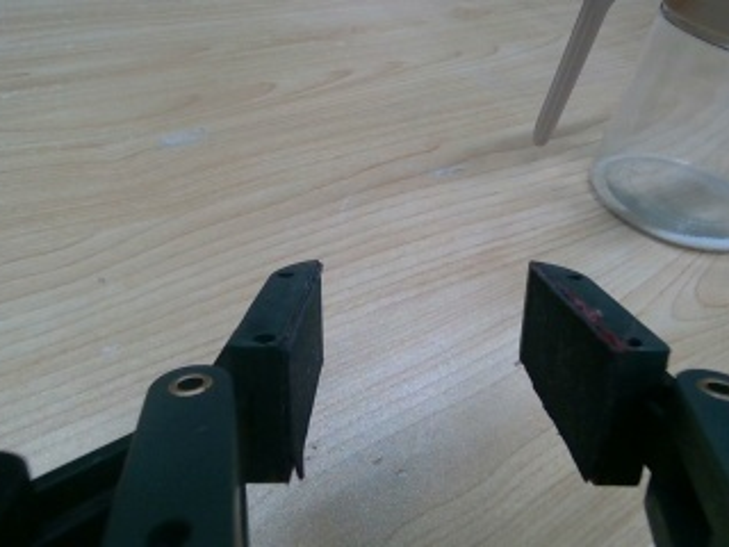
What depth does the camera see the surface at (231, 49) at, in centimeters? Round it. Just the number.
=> 31
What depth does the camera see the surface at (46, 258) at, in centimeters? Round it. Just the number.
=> 18
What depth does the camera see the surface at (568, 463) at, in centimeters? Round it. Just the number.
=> 13
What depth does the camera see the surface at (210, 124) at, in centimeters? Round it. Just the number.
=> 25
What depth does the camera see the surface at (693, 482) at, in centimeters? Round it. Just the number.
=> 6
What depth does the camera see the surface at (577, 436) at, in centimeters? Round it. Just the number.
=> 8
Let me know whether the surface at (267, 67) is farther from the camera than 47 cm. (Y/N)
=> N
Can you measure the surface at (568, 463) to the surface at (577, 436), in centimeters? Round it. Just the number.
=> 6
